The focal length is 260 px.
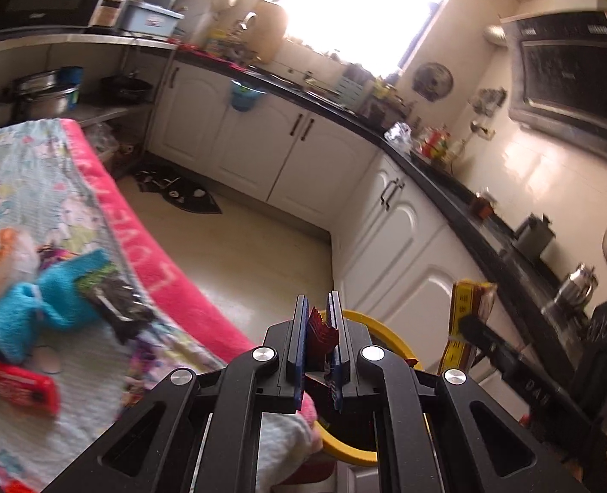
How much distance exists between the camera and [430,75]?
1456 millimetres

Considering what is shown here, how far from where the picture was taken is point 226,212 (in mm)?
1458

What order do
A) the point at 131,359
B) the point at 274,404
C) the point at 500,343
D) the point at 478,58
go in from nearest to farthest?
the point at 274,404 → the point at 500,343 → the point at 131,359 → the point at 478,58

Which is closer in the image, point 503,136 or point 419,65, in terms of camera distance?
point 503,136

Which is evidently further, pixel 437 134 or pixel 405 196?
pixel 437 134

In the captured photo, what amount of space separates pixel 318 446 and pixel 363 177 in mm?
1361

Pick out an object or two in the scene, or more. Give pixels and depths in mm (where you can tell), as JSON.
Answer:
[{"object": "yellow-rimmed bin", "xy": [388, 334], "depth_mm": 461}, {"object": "dark mat", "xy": [177, 189], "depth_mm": 1360}, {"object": "red packet", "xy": [18, 384]}, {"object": "crumpled red wrapper", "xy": [321, 333]}, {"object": "black wrapper", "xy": [116, 306], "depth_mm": 185}, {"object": "blue cloth", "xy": [35, 306]}]

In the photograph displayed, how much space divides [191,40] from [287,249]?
1518 mm

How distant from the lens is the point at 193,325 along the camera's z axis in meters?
0.253

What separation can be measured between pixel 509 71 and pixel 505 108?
389 mm

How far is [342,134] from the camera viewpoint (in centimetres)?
128.4

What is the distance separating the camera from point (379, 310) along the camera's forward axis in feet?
2.479

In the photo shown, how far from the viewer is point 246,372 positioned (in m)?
0.066

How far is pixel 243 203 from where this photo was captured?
1.550 metres

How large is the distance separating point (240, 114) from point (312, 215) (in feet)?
2.339

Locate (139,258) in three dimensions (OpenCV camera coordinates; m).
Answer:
(-0.202, 0.015, 0.280)

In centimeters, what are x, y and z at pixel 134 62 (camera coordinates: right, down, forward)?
(-100.7, -106.7, 102.6)

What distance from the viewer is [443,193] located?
0.614 metres
